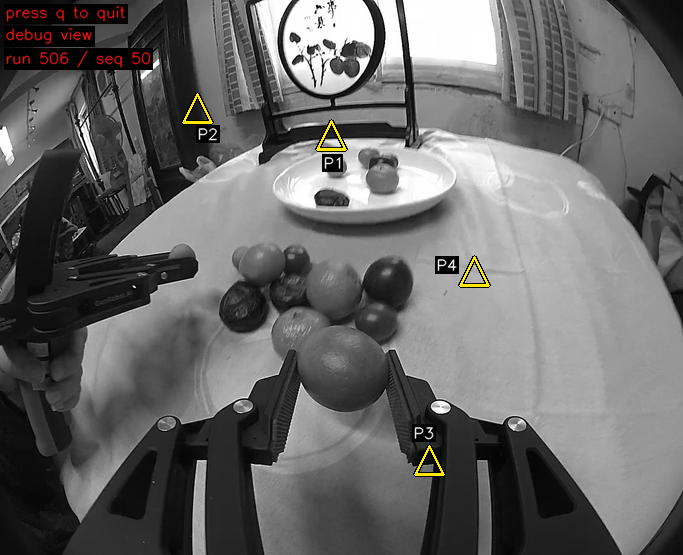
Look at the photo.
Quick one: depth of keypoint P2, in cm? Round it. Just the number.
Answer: 116
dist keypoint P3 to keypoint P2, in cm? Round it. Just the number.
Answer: 187
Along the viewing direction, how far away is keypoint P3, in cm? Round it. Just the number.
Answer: 6
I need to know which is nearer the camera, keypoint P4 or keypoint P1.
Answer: keypoint P4
